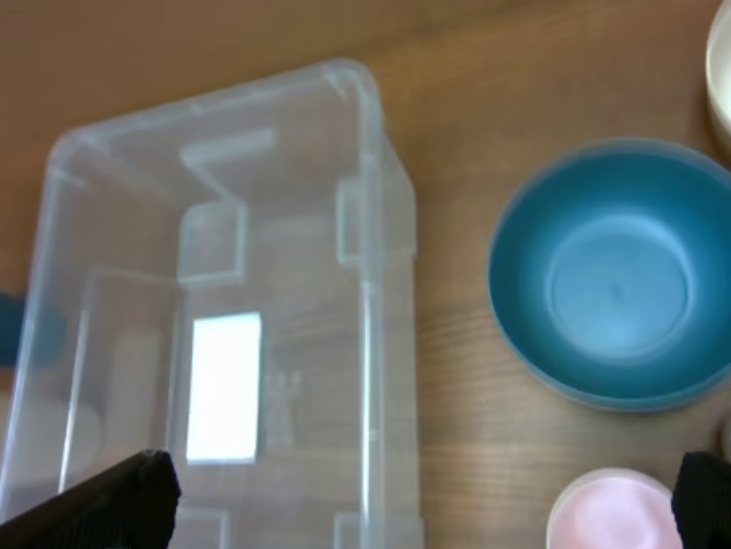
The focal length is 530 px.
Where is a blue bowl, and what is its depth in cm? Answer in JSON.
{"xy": [633, 276], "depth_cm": 38.0}
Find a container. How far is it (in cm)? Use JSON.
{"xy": [225, 248], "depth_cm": 50.1}
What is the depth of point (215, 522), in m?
0.438
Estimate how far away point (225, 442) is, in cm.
45.2
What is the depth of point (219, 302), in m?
0.489
